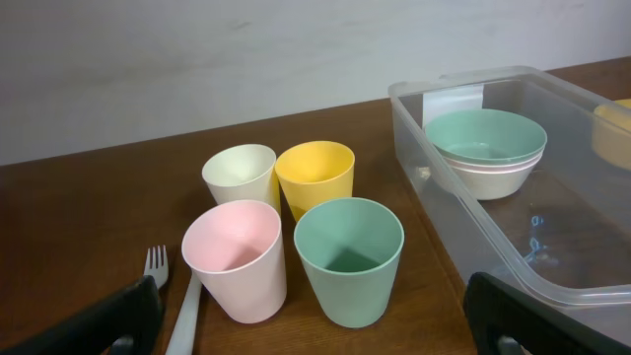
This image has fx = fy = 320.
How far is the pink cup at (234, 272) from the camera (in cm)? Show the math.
Real size ≈ 9.8 cm
Opposite edges: (228, 202), (239, 322)
Size in the image = sqrt((239 - 228)^2 + (322 - 202)^2) = 121 px
Depth = focal length * real size / size in the image = 320 * 9.8 / 121 = 25.9 cm
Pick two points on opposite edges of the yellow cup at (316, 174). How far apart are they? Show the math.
Real size ≈ 7.5 cm
Opposite edges: (282, 188), (354, 159)
Size in the image = sqrt((354 - 282)^2 + (188 - 159)^2) = 78 px
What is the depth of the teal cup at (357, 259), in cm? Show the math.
Real size ≈ 9.7 cm
Opposite edges: (334, 199), (380, 316)
Size in the image = sqrt((380 - 334)^2 + (316 - 199)^2) = 126 px
Depth = focal length * real size / size in the image = 320 * 9.7 / 126 = 24.6 cm
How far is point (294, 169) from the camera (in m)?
0.336
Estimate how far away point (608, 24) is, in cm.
61.3
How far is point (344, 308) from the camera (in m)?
0.231
